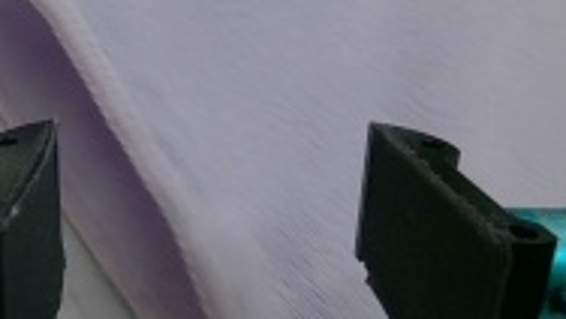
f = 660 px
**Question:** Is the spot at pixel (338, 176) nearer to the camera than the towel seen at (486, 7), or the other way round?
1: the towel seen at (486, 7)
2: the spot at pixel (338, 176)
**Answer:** 2

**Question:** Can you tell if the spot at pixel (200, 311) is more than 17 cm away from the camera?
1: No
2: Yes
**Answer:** 1

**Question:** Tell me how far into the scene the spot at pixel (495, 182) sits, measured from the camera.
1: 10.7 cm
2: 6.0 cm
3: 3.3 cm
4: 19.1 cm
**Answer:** 4

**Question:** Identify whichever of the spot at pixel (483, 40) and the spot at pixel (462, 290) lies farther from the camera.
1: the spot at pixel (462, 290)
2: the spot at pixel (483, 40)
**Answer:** 2

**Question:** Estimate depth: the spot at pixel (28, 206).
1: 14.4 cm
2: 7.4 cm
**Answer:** 2

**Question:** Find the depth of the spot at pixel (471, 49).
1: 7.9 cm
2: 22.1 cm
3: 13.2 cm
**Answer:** 2

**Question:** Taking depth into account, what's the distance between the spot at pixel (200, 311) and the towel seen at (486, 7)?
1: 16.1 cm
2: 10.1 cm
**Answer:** 1

